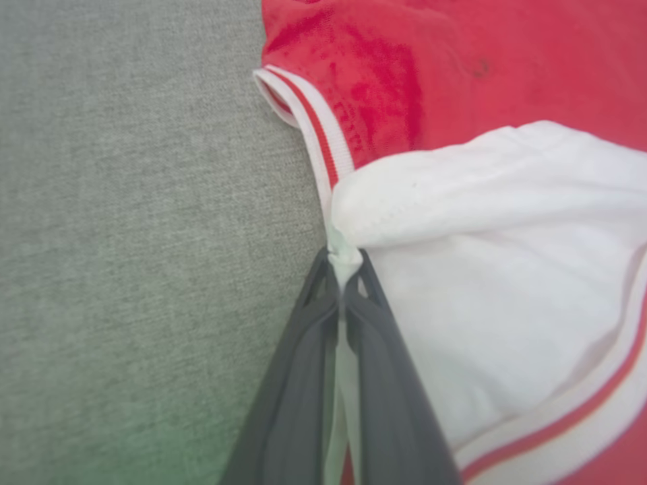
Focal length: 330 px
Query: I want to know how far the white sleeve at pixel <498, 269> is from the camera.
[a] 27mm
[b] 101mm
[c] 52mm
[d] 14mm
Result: b
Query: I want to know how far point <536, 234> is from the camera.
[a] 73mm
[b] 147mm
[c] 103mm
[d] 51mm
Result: c
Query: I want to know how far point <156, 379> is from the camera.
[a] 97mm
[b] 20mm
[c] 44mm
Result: a
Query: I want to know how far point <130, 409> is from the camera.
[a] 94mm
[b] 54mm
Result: a
